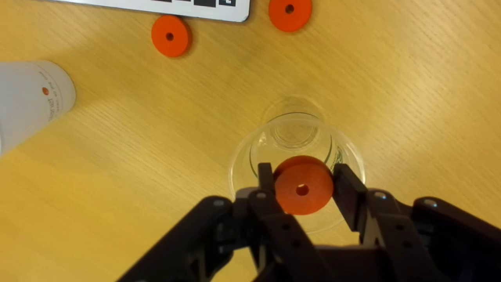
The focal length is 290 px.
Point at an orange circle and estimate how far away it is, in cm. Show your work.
Pixel: (301, 174)
Opposite edges: (301, 156), (306, 214)
Apparent span = √((306 - 301)² + (214 - 156)²) = 58 px
Actual span ≈ 3.6 cm
Depth = focal length × actual span / apparent span = 290 × 3.6 / 58 = 18.0 cm
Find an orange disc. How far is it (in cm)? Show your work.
Pixel: (171, 33)
Opposite edges: (157, 49), (184, 22)
Apparent span = √((184 - 157)² + (49 - 22)²) = 38 px
Actual span ≈ 3.7 cm
Depth = focal length × actual span / apparent span = 290 × 3.7 / 38 = 28.2 cm
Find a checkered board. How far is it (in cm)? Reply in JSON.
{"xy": [220, 14], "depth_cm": 25.7}
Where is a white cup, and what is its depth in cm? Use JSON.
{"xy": [37, 88], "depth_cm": 26.3}
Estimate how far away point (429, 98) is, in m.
0.271
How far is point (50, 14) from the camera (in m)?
0.282
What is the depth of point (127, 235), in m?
0.394
